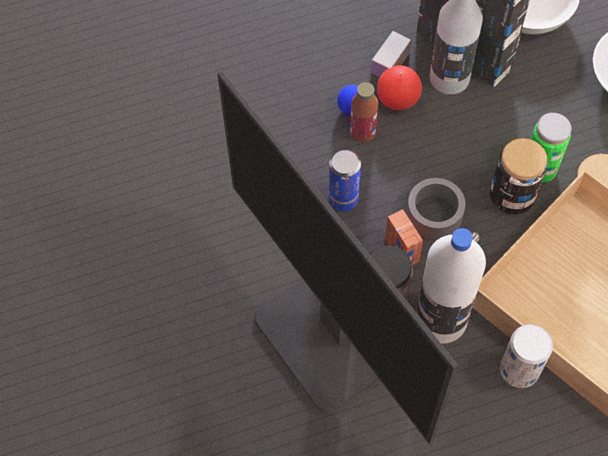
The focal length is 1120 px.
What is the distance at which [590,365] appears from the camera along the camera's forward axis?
1.861 m

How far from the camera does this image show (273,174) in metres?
1.605

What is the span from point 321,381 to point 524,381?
1.082 ft

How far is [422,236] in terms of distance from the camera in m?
1.973

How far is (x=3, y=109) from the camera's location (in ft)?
6.913

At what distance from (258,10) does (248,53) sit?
0.346 ft

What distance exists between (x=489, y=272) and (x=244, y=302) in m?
0.419

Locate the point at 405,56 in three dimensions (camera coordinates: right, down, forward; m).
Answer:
(0.194, -0.327, 2.138)

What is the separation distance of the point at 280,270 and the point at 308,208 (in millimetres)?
416

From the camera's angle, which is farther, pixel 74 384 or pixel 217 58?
pixel 217 58

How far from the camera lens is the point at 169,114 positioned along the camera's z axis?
6.883 feet

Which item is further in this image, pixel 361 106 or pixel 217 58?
pixel 217 58

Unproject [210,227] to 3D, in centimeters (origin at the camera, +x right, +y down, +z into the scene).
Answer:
(-16.7, -0.1, 198.9)

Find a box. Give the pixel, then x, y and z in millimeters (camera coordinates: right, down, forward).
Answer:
(403, 235), at (168, 13, 1881)

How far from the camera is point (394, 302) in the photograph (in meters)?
1.436

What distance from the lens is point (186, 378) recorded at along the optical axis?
1.861 m

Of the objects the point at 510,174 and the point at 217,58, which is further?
the point at 217,58

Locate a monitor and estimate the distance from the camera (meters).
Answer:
(335,284), 1.639 meters

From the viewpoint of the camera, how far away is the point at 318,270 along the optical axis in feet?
5.510
